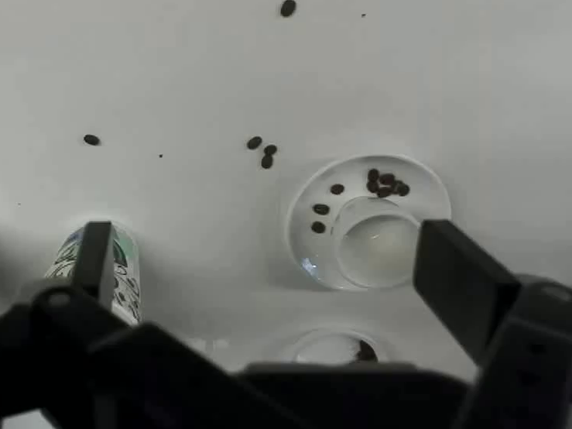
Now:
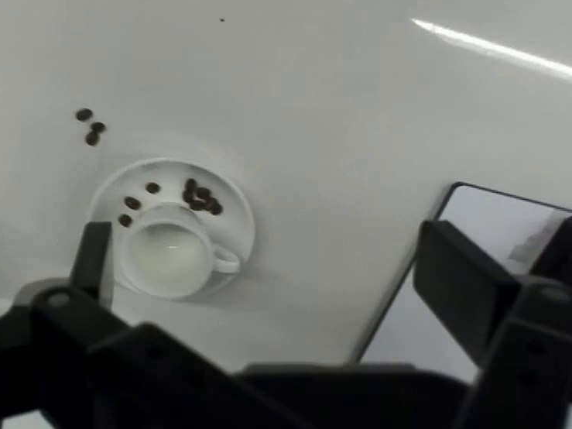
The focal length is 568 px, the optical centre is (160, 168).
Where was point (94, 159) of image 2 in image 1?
[274, 180]
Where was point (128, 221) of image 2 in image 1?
[321, 226]
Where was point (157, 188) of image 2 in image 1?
[341, 188]
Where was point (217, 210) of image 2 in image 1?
[405, 190]
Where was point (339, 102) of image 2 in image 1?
[499, 51]
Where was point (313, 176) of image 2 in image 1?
[491, 128]
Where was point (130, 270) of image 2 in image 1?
[348, 271]
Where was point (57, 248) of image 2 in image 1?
[261, 274]
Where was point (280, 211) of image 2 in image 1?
[467, 171]
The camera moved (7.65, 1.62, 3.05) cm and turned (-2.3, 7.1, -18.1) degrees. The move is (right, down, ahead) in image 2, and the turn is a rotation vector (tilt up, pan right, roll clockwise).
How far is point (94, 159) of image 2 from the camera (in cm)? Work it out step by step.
In image 1: (274, 180)
Lens distortion: small
Without the rotation = (274, 180) rotated by (2.3, -7.1, 18.1) degrees = (198, 181)
Disparity in x = 198 − 94 = 104 px
Pixels from centre = 198 − 160 = 38 px
Depth = (focal length × move right − pixels from centre × move ahead) ÷ disparity = (568 × 7.65 − 38 × 3.05) ÷ 104 = (4345.2 − 115.9) ÷ 104 = 4229.3 ÷ 104 = 40.7 cm
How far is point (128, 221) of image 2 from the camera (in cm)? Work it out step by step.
In image 1: (321, 226)
Lens distortion: small
Without the rotation = (321, 226) rotated by (2.3, -7.1, 18.1) degrees = (226, 237)
Disparity in x = 226 − 128 = 98 px
Pixels from centre = 226 − 160 = 66 px
Depth = (focal length × move right − pixels from centre × move ahead) ÷ disparity = (568 × 7.65 − 66 × 3.05) ÷ 98 = (4345.2 − 201.3) ÷ 98 = 4143.9 ÷ 98 = 42.3 cm
